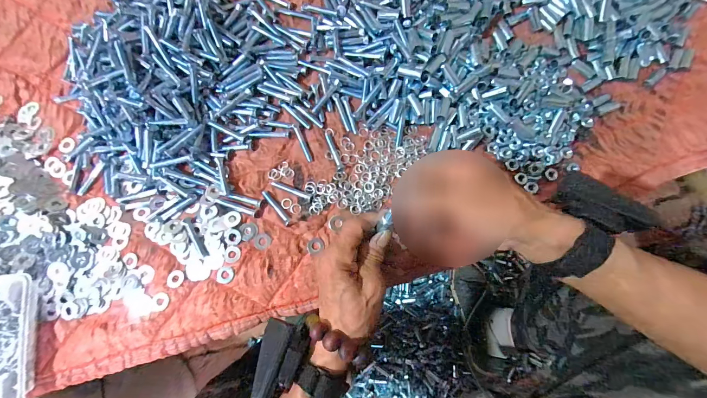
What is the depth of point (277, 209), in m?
0.406
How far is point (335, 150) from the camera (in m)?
0.424
